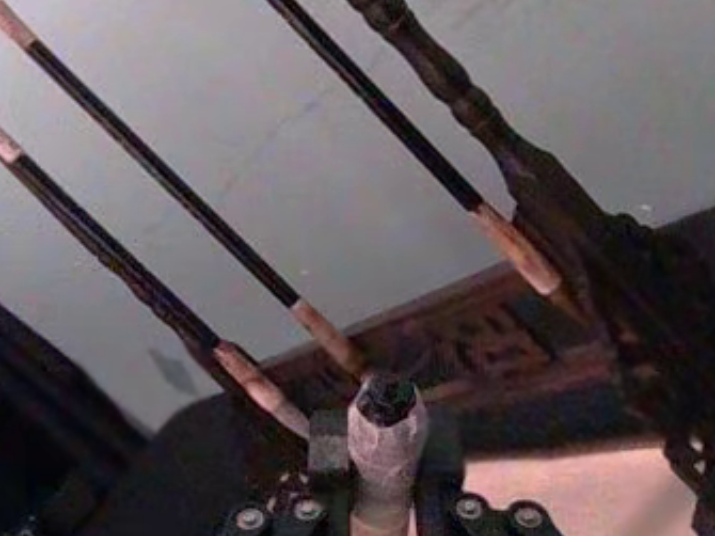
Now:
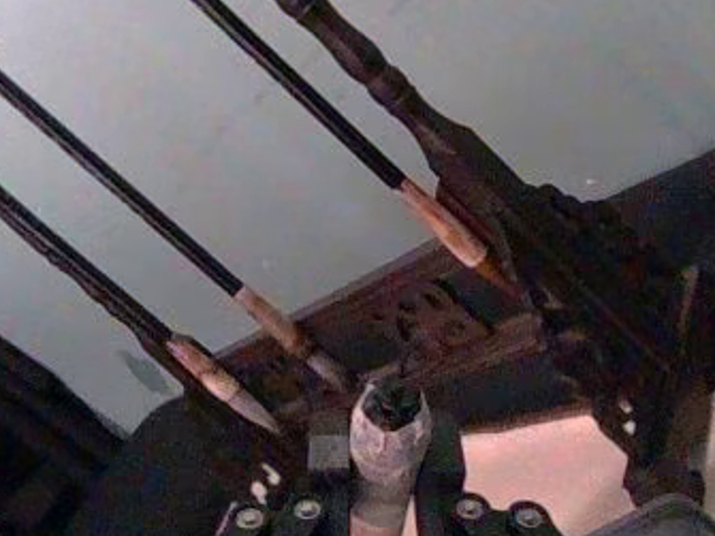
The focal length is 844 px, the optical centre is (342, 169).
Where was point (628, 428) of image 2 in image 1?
[699, 467]
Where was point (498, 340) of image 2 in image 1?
[561, 368]
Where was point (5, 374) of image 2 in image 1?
[35, 368]
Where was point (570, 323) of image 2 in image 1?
[645, 357]
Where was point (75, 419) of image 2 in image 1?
[101, 417]
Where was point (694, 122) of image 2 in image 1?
out of view
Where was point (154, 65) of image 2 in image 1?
[209, 69]
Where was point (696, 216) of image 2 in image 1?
out of view
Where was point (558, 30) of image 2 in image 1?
[626, 55]
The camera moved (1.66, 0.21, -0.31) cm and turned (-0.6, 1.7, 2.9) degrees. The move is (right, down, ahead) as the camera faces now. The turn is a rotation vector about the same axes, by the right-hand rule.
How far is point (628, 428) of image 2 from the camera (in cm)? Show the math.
In image 1: (699, 467)
Lens distortion: small
Corrected for the turn = (699, 467) rotated by (0.6, -1.7, -2.9) degrees = (683, 436)
Disparity in x = 683 - 628 = 55 px
Pixels from centre = 683 - 342 = 341 px
Depth = (focal length * move right - pixels from centre * move ahead) / disparity = (844 * 1.66 - 341 * (-0.31)) / 55 = (1401.04 - (-105.71)) / 55 = 1506.75 / 55 = 27.4 cm
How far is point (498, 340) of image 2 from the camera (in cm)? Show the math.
In image 1: (561, 368)
Lens distortion: small
Corrected for the turn = (561, 368) rotated by (0.6, -1.7, -2.9) degrees = (543, 347)
Disparity in x = 543 - 498 = 45 px
Pixels from centre = 543 - 342 = 201 px
Depth = (focal length * move right - pixels from centre * move ahead) / disparity = (844 * 1.66 - 201 * (-0.31)) / 45 = (1401.04 - (-62.31)) / 45 = 1463.35 / 45 = 32.5 cm
